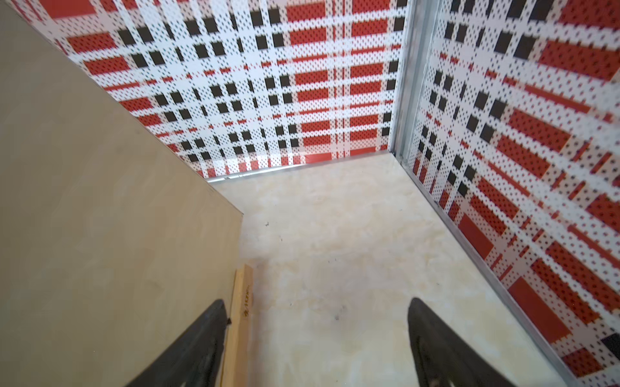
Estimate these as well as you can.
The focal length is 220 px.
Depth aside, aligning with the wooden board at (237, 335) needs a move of 7.9cm left and 13.9cm down.
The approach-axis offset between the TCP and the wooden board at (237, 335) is 7.6cm.
